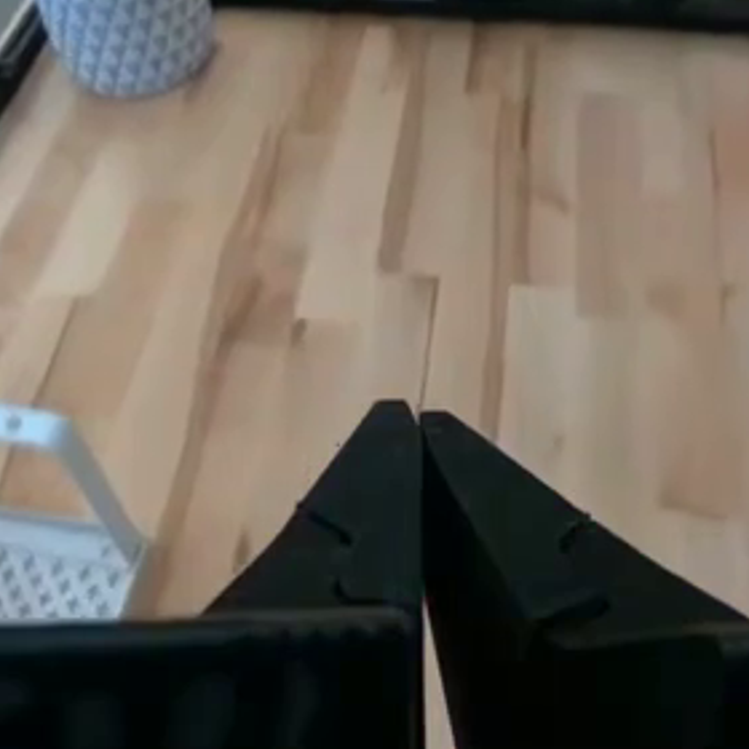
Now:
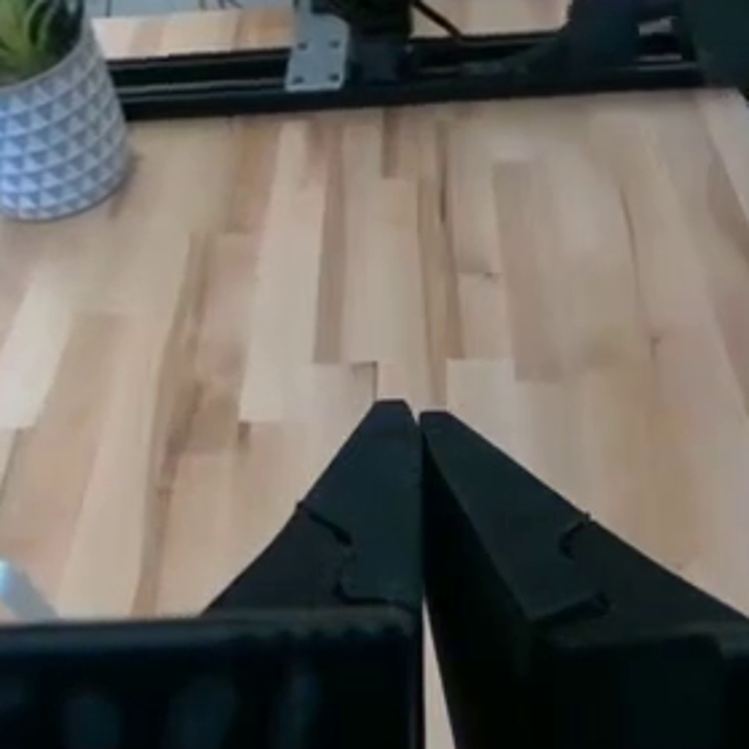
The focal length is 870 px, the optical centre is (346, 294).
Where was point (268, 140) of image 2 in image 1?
[352, 42]
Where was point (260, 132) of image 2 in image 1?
[344, 33]
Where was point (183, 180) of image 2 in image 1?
[262, 73]
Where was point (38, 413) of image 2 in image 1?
[97, 285]
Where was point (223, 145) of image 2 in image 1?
[306, 42]
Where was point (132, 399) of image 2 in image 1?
[190, 284]
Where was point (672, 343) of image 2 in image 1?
[744, 298]
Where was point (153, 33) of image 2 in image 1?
out of view
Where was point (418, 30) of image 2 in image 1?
out of view
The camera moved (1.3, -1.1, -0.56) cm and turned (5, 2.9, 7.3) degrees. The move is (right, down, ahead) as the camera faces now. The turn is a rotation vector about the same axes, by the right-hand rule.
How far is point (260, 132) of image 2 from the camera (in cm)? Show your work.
In image 1: (344, 33)
Lens distortion: small
Without the rotation = (344, 33) rotated by (-5, -2.9, -7.3) degrees = (273, 118)
Parallax in y = 118 - 132 = -14 px
Pixels from centre = 118 - 294 = -176 px
Depth = (focal length × move down - pixels from centre × move ahead) / parallax = (870 × (-1.1) - (-176) × (-0.56)) / (-14) = (-957 - 98.56) / (-14) = -1055.56 / (-14) = 75.4 cm
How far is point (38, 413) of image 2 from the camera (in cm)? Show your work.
In image 1: (97, 285)
Lens distortion: small
Without the rotation = (97, 285) rotated by (-5, -2.9, -7.3) degrees = (53, 397)
Parallax in y = 397 - 413 = -16 px
Pixels from centre = 397 - 294 = 103 px
Depth = (focal length × move down - pixels from centre × move ahead) / parallax = (870 × (-1.1) - 103 × (-0.56)) / (-16) = (-957 - (-57.68)) / (-16) = -899.32 / (-16) = 56.2 cm
